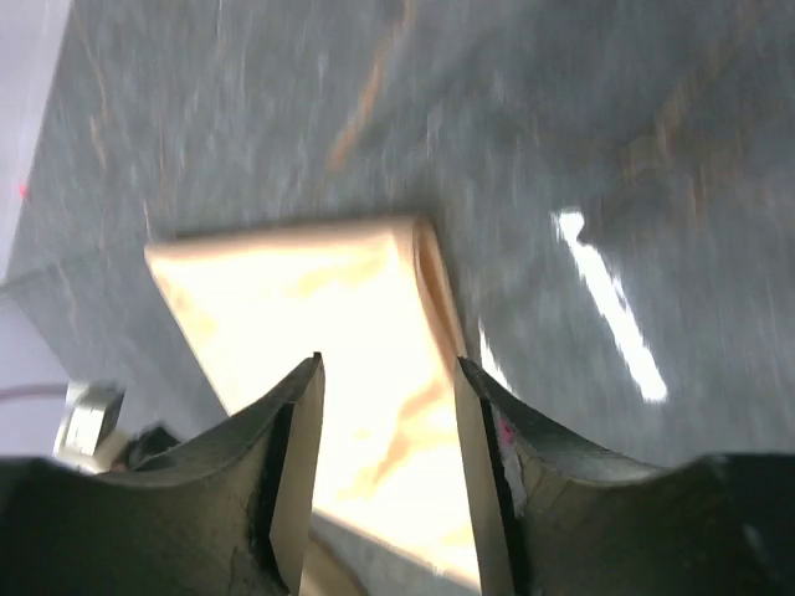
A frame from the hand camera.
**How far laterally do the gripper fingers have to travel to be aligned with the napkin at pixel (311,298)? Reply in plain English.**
44 millimeters to the left to line up with the napkin at pixel (311,298).

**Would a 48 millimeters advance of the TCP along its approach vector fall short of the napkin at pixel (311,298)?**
Yes.

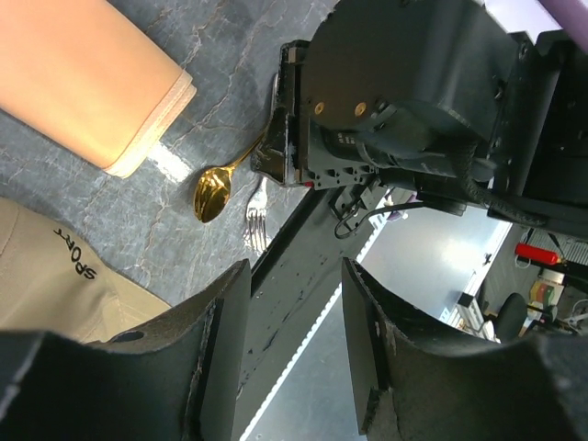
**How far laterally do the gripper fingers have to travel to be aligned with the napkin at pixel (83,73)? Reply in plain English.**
129 millimeters to the left to line up with the napkin at pixel (83,73).

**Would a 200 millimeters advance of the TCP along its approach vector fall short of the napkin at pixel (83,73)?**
No.

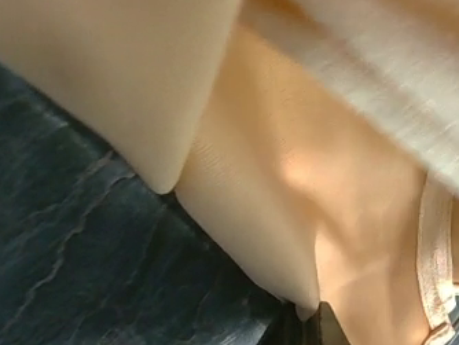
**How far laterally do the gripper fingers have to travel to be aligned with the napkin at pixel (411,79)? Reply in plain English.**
17 millimeters to the right to line up with the napkin at pixel (411,79).

